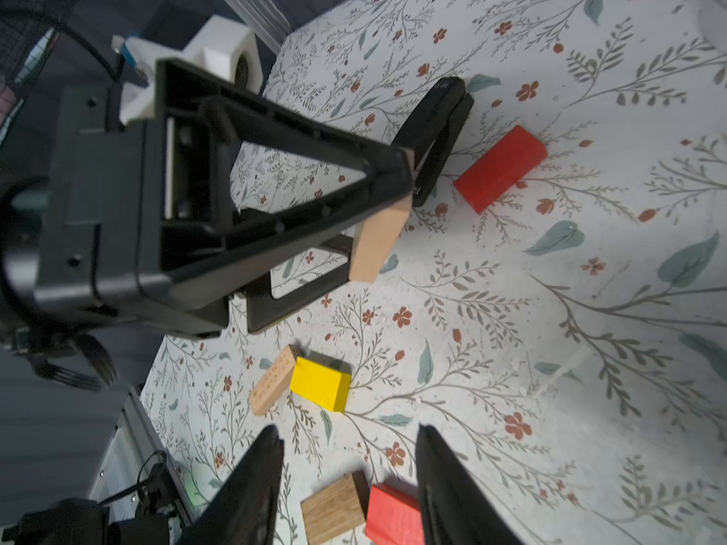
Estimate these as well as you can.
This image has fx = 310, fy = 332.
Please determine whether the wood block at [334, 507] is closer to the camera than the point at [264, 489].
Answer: nope
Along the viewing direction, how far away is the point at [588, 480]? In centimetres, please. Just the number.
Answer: 16.6
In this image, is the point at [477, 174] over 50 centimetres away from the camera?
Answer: nope
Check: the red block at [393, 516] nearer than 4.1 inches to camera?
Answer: nope
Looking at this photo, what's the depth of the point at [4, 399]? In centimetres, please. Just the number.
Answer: 43.2
